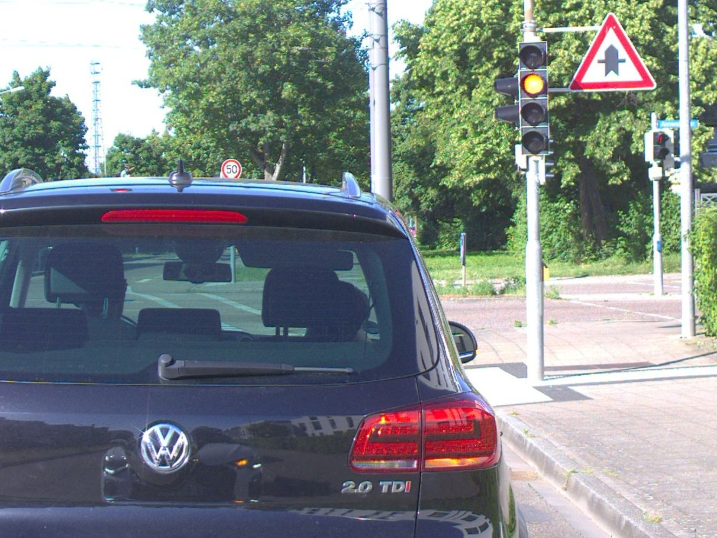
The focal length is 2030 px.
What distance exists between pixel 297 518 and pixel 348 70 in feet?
212

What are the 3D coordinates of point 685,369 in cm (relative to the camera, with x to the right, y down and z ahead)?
(323, 99, 2013)

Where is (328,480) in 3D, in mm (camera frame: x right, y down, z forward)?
(-71, 488, 4706)

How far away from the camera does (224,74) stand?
6758 centimetres

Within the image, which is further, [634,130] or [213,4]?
[213,4]

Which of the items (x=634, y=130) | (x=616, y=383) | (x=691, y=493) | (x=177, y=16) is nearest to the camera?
(x=691, y=493)

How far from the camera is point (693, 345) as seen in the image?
901 inches

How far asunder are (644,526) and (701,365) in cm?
1124

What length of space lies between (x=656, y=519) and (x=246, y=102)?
5819 centimetres

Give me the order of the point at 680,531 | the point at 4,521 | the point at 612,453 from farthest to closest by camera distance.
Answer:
the point at 612,453
the point at 680,531
the point at 4,521

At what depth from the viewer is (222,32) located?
66196 millimetres

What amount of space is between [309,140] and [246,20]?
4556mm

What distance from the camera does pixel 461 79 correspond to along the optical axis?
5188cm

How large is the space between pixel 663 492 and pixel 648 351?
1145cm

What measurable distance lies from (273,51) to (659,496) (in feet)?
182

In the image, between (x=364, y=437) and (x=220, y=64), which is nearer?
(x=364, y=437)

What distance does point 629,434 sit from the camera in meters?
14.1

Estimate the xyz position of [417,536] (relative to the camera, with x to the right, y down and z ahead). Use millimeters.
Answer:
(136, 610, 4671)

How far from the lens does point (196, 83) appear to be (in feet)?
220

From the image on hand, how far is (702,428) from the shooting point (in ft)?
47.4

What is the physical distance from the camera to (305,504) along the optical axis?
15.3ft

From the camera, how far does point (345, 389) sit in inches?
187

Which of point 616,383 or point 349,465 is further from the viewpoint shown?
point 616,383
